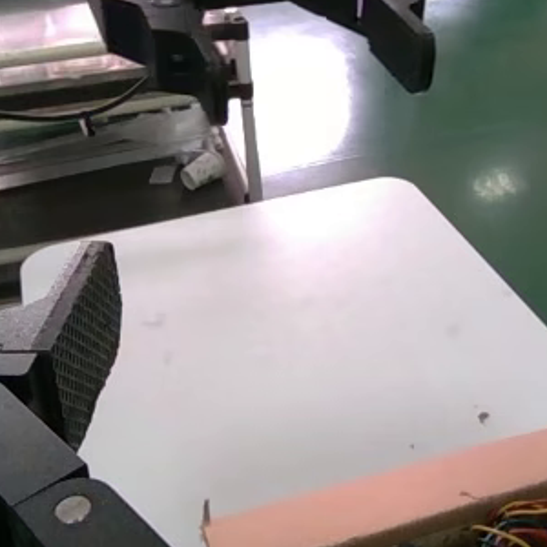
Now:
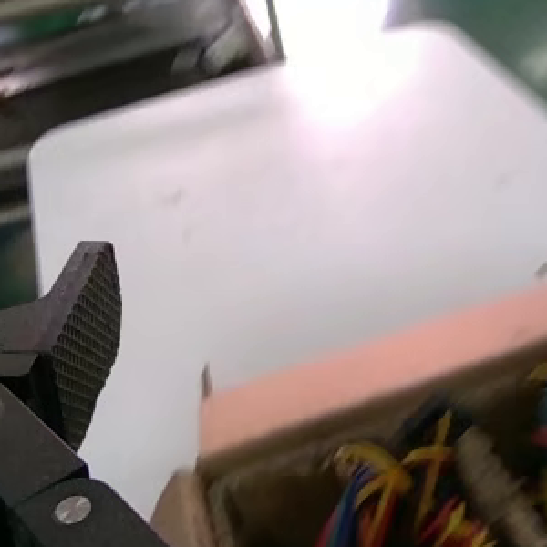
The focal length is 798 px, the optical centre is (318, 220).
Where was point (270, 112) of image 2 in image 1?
[247, 247]
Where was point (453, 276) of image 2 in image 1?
[405, 415]
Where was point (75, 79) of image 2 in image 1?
[54, 183]
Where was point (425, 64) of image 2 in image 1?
[387, 214]
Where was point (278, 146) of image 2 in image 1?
[254, 279]
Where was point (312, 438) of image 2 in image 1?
out of view
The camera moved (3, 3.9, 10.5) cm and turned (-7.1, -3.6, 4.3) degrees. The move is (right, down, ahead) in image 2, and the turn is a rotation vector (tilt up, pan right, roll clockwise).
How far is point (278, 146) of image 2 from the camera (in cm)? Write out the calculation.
In image 1: (254, 279)
Lens distortion: small
Corrected for the turn = (254, 279) rotated by (7.1, 3.6, -4.3) degrees = (305, 183)
Shift in y = 183 - 146 = 37 px
Pixels from centre = 183 - 220 = -37 px
Depth = (focal length × move down - pixels from centre × move ahead) / shift = (798 × 3.9 - (-37) × 10.5) / 37 = (3112.2 - (-388.5)) / 37 = 3500.7 / 37 = 94.6 cm
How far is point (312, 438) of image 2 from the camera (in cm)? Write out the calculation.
In image 1: out of view, so can't triangulate
Depth ≈ 29.8 cm
